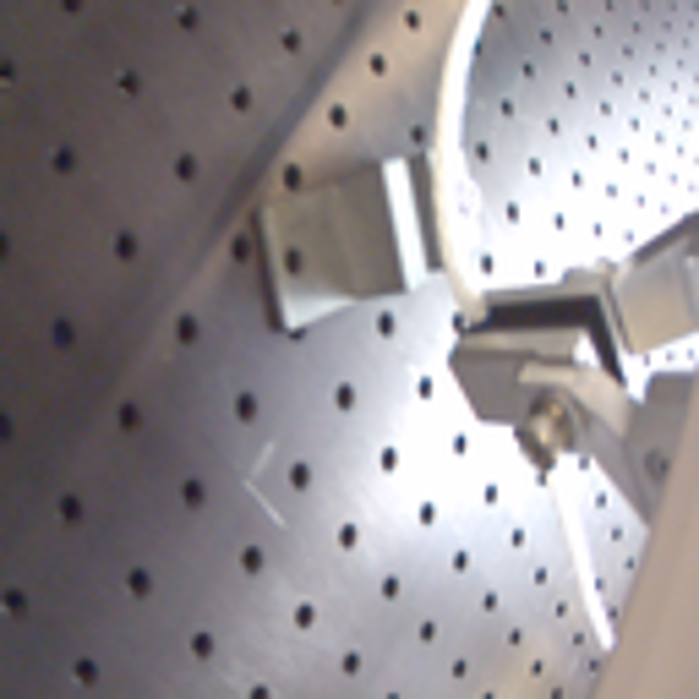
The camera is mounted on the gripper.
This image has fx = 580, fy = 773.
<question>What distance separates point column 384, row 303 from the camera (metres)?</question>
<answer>Around 0.195 metres.</answer>
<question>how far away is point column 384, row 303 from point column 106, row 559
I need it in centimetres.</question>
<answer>Just about 10.8 centimetres.</answer>
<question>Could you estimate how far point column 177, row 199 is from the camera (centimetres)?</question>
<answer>Estimated at 15.3 centimetres.</answer>
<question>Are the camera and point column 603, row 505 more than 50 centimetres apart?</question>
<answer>no</answer>
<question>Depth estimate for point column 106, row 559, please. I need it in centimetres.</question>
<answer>I'd say 14.1 centimetres.</answer>
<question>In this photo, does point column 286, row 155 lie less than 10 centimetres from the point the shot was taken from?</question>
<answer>no</answer>
